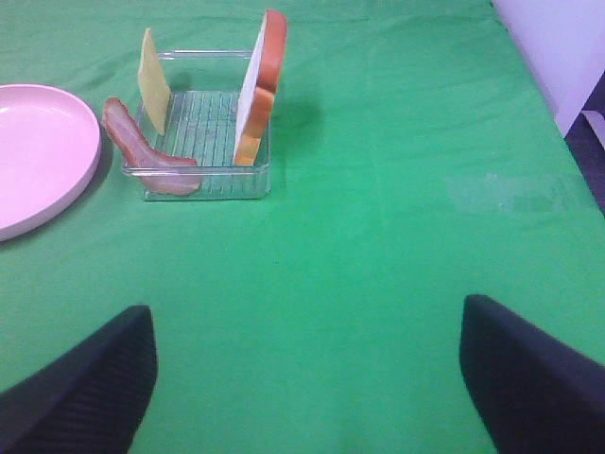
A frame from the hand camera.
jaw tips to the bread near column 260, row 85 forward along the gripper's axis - 0.326 m
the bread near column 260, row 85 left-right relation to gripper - left
